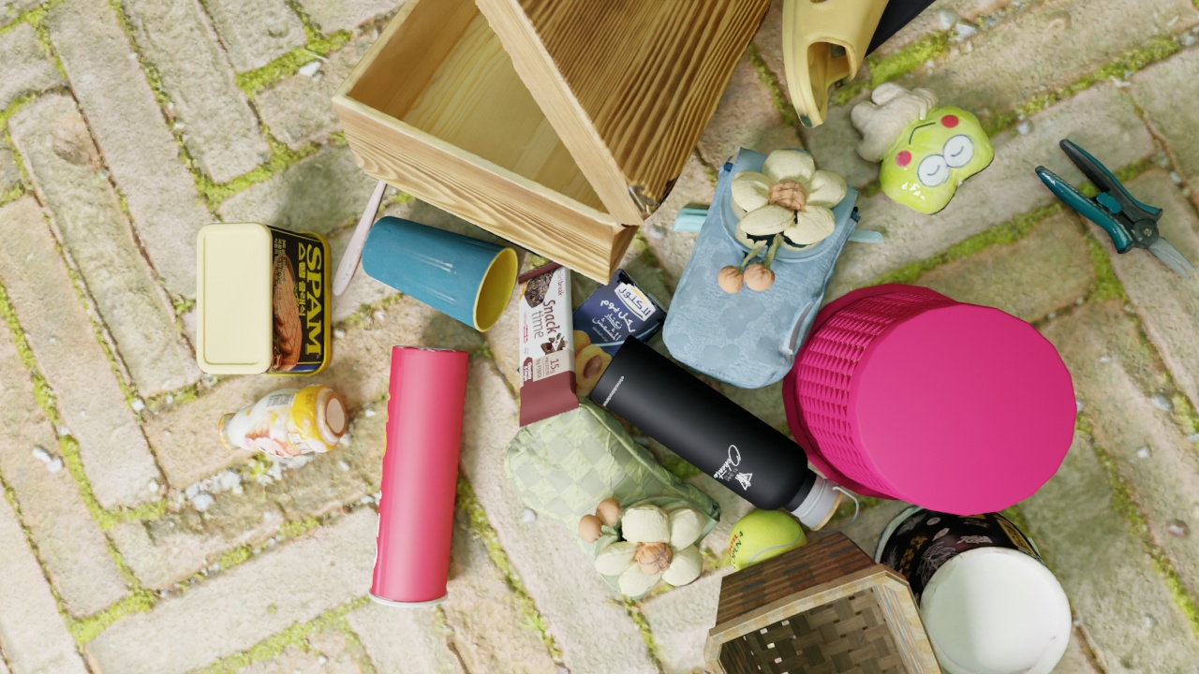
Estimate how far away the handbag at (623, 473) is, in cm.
70.3
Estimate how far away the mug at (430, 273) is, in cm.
76.1
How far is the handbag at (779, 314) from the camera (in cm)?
68.5
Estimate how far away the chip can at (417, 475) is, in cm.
76.2
